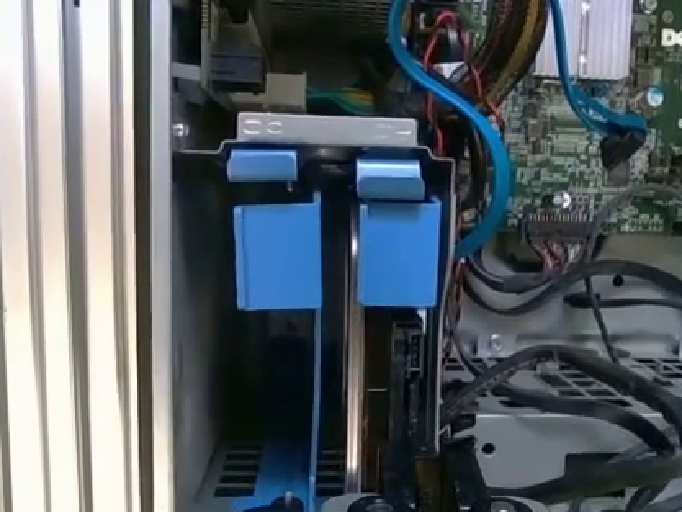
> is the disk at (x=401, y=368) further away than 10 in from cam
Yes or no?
No.
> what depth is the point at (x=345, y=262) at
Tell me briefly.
6.8 in, roughly.
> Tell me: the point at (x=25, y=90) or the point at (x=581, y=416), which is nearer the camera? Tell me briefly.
The point at (x=581, y=416) is nearer the lens.
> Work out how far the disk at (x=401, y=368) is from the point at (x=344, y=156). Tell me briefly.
Around 2.3 in.
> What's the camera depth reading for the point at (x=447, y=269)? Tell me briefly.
Roughly 6.5 in from the viewpoint.
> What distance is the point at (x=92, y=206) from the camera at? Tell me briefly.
Estimated at 12.1 in.
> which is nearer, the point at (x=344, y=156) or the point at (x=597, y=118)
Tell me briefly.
The point at (x=344, y=156) is nearer the lens.
